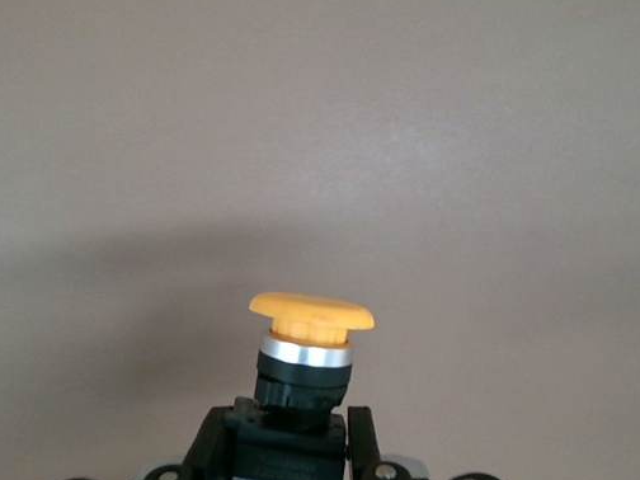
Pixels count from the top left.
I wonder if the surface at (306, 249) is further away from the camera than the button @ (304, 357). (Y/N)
Y.
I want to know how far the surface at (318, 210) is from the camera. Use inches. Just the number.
14.4
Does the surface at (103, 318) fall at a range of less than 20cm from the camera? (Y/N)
N.
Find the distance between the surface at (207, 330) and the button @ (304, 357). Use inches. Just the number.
9.4
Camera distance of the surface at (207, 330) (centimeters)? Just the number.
36.6
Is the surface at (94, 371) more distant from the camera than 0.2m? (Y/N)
Y.
